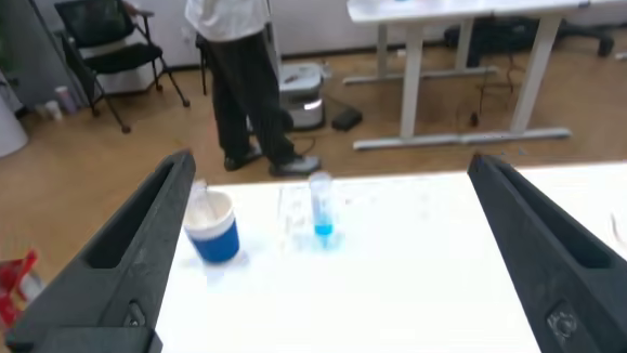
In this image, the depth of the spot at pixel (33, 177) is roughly 2073mm.
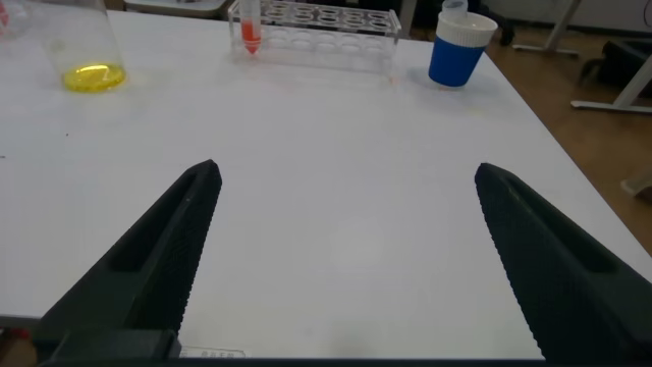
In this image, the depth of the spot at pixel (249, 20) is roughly 458mm.
